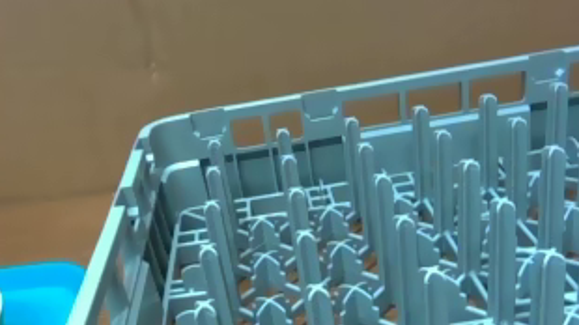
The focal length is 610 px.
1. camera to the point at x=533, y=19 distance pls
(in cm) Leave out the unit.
57.8
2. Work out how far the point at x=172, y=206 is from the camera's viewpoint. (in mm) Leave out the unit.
512
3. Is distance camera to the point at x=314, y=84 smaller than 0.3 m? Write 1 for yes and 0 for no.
0
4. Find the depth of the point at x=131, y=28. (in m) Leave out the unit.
0.584
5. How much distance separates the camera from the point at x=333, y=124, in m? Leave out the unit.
0.520
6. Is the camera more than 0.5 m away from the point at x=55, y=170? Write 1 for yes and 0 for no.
1
